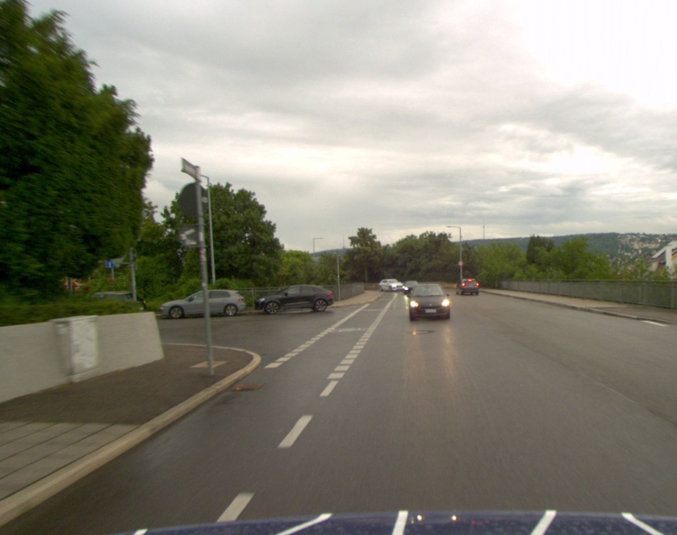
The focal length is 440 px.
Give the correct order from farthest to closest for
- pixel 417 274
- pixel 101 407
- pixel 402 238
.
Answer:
pixel 402 238, pixel 417 274, pixel 101 407

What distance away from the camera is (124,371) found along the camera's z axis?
866 cm

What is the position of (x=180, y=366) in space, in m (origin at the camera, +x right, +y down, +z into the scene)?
(-3.21, 2.12, 9.76)

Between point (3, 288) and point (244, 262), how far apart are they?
22.4 meters

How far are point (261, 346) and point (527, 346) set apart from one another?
25.3 feet

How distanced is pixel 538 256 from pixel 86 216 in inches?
1964

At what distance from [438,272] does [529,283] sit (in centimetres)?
3039

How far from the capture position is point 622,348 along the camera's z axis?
29.9ft

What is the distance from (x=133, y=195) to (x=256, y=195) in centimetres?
2337

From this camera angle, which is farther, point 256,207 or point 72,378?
point 256,207

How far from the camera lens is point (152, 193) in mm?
10562

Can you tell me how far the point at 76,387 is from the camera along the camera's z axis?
291 inches

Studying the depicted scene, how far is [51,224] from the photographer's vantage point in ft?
25.3

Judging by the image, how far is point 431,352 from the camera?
407 inches

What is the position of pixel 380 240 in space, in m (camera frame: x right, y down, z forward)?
(7.95, -4.55, 76.24)

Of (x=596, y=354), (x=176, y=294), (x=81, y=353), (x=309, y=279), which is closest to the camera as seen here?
(x=81, y=353)

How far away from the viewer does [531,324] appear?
14641mm

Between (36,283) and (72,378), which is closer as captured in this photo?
(72,378)

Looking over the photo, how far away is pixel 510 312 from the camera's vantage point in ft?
64.8

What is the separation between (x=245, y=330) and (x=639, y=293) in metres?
17.6

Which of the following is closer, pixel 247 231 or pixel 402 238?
pixel 247 231

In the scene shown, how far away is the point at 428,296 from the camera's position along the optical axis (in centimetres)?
1834

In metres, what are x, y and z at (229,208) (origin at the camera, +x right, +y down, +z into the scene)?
(-6.79, -3.82, 30.46)
